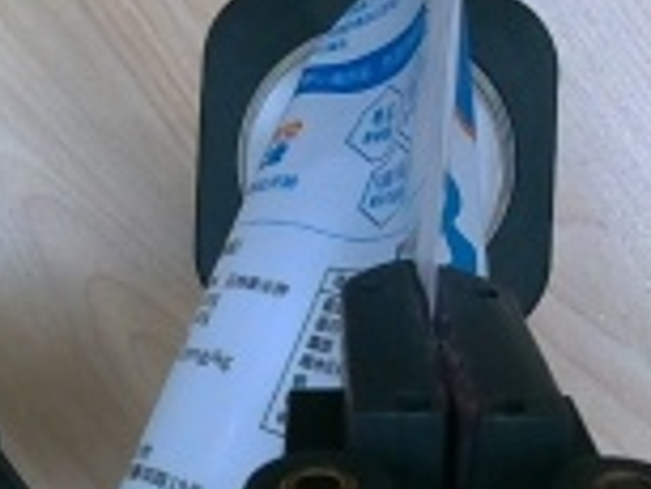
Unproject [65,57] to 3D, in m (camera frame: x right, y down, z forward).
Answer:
(-0.075, -0.054, 0.275)

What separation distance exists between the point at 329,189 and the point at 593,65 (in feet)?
0.510

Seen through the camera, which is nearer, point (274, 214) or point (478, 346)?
point (478, 346)

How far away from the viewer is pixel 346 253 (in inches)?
5.53

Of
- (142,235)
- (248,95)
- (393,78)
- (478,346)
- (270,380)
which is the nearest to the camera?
(478,346)

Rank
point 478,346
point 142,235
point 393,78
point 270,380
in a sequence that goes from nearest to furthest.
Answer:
point 478,346
point 270,380
point 393,78
point 142,235

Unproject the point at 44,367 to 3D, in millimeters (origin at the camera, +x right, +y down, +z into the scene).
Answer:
(-82, 36, 269)

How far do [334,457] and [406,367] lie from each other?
0.015m

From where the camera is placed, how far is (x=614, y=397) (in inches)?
10.55

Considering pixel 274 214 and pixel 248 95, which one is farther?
pixel 248 95

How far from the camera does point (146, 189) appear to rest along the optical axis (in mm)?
273

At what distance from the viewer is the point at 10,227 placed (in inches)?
10.70

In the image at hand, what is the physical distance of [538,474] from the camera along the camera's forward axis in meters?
0.078

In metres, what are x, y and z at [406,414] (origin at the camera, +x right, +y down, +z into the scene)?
(0.007, 0.015, 0.079)

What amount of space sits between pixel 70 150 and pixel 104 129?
0.012m

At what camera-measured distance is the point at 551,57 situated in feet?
0.630

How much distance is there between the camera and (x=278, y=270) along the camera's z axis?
5.50 inches

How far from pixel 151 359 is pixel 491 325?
188 mm

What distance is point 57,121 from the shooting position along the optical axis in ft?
0.899

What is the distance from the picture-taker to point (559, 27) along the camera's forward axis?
27.6cm

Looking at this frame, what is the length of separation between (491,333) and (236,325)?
0.052m

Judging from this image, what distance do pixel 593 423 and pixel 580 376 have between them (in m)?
0.014
